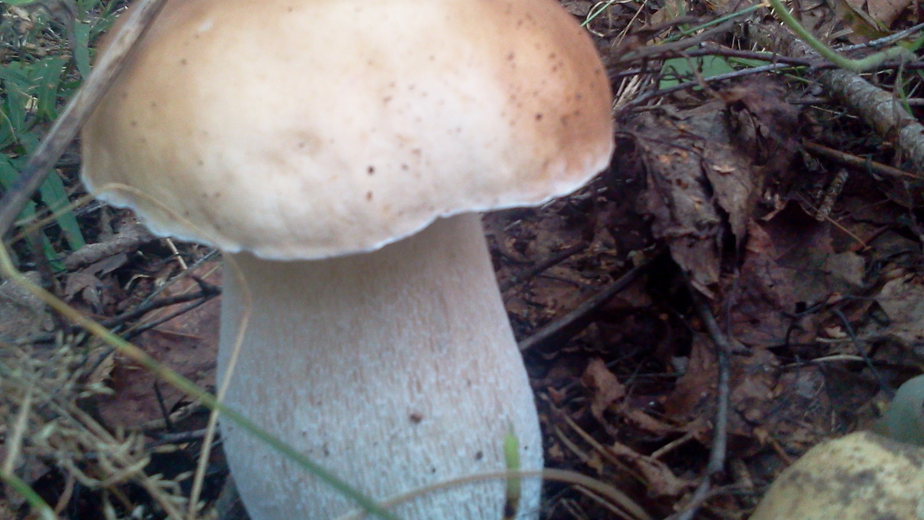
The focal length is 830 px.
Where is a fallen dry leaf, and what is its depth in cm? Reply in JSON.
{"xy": [697, 182], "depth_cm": 25.9}
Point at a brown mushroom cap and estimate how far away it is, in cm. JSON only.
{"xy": [348, 105], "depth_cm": 15.5}
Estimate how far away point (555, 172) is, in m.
0.17
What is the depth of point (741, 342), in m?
0.25
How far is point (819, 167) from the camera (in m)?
0.28
